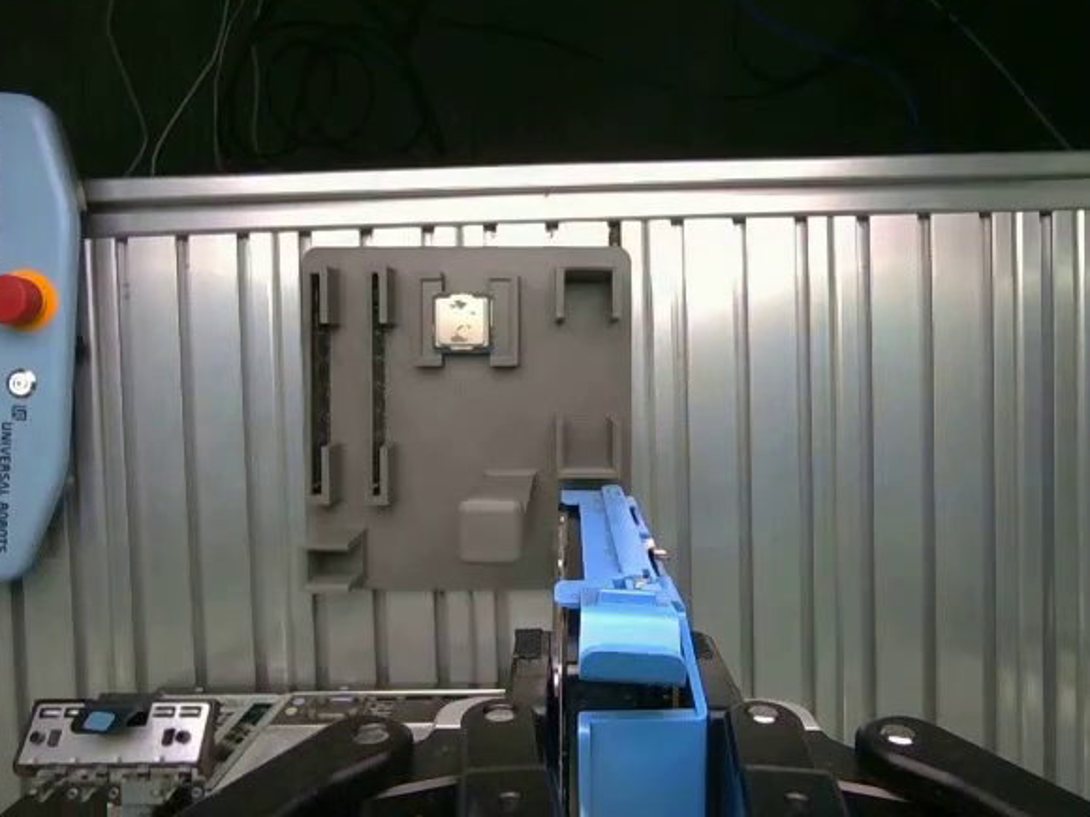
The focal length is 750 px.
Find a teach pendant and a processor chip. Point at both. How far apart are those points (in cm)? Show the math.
Teach pendant: pixel (10, 425), depth: about 44.5 cm
Processor chip: pixel (463, 322), depth: about 45.8 cm
Difference across the image: about 28.0 cm
Depth difference = 45.8 - 44.5 = 1.3 cm
Straight-line distance = sqrt(difference across the image^2 + depth difference^2) = sqrt(28.0^2 + 1.3^2) = 28.0 cm
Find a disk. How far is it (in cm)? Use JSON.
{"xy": [624, 616], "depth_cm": 12.8}
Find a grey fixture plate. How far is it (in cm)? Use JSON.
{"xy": [465, 412], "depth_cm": 47.0}
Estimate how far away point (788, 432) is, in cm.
48.1
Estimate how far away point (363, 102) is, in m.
1.31
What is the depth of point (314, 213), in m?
0.48
